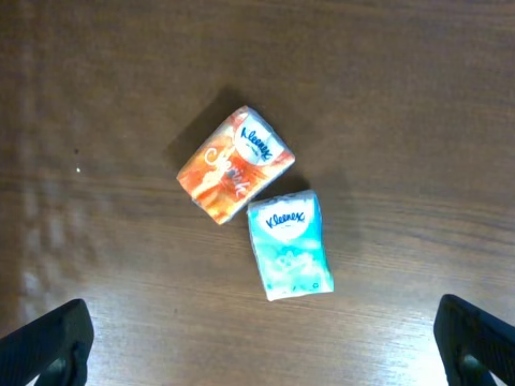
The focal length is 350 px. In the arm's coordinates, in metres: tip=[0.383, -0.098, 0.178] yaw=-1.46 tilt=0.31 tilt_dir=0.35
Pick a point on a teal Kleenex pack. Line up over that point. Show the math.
Teal Kleenex pack: pixel (284, 218)
Spot straight below the gripper: (281, 206)
Gap right in the picture ≈ 0.002 m
Gap up in the picture ≈ -0.008 m
Picture right, in the arm's axes = (cos(yaw), sin(yaw)) = (cos(-1.46), sin(-1.46)) = (0.111, -0.994)
Picture up, in the arm's axes = (-sin(yaw), cos(yaw)) = (0.994, 0.111)
Move = gap right × picture right + gap up × picture up = 0.002 × (0.111, -0.994) + (-0.008) × (0.994, 0.111) = (-0.008, -0.003) m
New position = tip + move = (0.383, -0.098) + (-0.008, -0.003) = (0.375, -0.101) m
Distance to move = √((-0.008)² + (-0.003)²) = 0.009 m
Lined up to begin with (within 0.02 m)? 0.009 < 0.02, so yes
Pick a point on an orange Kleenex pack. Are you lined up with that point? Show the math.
Orange Kleenex pack: pixel (241, 159)
Spot straight below the gripper: (281, 206)
Gap right in the picture ≈ -0.029 m
Gap up in the picture ≈ 0.033 m
Picture right, in the arm's axes = (cos(yaw), sin(yaw)) = (cos(-1.46), sin(-1.46)) = (0.111, -0.994)
Picture up, in the arm's axes = (-sin(yaw), cos(yaw)) = (0.994, 0.111)
Move = gap right × picture right + gap up × picture up = -0.029 × (0.111, -0.994) + 0.033 × (0.994, 0.111) = (0.030, 0.032) m
New position = tip + move = (0.383, -0.098) + (0.030, 0.032) = (0.413, -0.066) m
Distance to move = √(0.030² + 0.032²) = 0.044 m
Lined up (within 0.02 m)? 0.044 ≥ 0.02, so no
